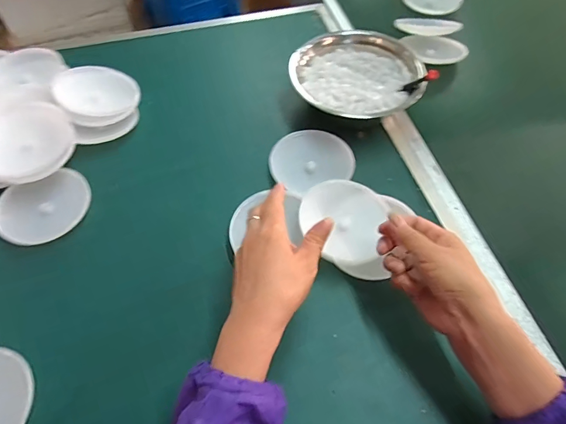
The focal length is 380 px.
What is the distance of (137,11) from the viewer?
212.7 cm

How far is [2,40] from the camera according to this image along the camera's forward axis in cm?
182.0

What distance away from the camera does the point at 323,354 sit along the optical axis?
0.416 m

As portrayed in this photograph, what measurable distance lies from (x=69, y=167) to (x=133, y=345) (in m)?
0.247

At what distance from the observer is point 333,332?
1.379ft

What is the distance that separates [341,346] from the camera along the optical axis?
41.4 cm

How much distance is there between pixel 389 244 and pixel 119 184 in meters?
0.367

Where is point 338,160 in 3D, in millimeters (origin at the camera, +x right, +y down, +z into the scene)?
(77, -71, 528)

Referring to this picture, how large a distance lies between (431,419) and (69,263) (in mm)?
445

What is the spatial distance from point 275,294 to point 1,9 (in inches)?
85.37

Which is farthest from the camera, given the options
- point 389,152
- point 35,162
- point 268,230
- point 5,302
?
point 389,152

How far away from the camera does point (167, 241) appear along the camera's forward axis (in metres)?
0.528

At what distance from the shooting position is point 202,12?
1.753 metres

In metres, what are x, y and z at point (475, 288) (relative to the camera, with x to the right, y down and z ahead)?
(0.159, 0.063, 0.318)

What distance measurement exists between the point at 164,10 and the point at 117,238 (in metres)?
1.594

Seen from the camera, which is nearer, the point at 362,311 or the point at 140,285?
the point at 362,311

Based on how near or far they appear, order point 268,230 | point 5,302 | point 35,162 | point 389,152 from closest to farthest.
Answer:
point 268,230, point 5,302, point 35,162, point 389,152

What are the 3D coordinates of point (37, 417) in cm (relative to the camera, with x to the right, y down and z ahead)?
(-25.5, 21.4, 39.3)

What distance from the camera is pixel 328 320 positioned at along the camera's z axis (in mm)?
425

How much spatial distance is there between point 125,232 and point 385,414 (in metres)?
0.384

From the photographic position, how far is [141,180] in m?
0.533

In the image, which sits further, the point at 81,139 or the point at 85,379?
the point at 81,139

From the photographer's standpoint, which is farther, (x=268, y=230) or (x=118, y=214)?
(x=118, y=214)
